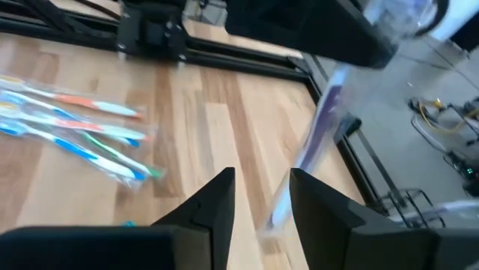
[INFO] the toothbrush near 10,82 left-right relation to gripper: Left
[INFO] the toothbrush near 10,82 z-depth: 332 millimetres
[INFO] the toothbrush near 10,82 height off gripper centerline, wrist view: Up by 6 millimetres
